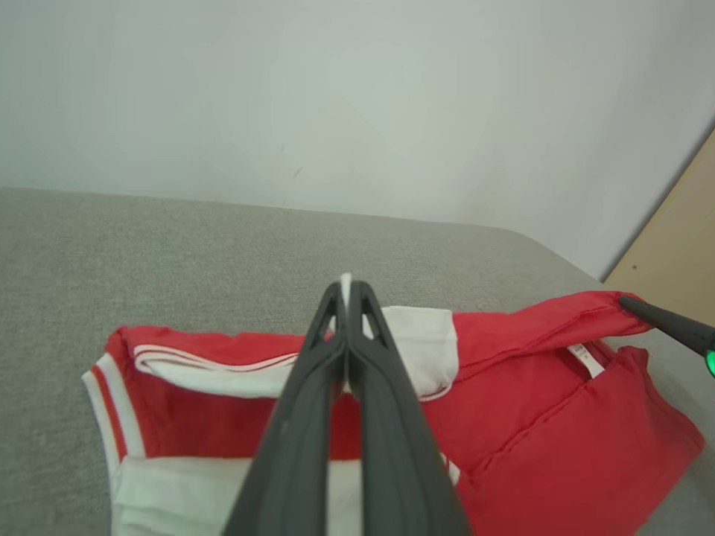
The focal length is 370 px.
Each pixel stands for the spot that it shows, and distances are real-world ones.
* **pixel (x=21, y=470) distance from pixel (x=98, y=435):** 26 millimetres
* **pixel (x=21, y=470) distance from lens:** 124 millimetres
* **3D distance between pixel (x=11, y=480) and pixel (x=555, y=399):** 308 millimetres
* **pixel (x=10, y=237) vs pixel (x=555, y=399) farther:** Pixel (x=555, y=399)
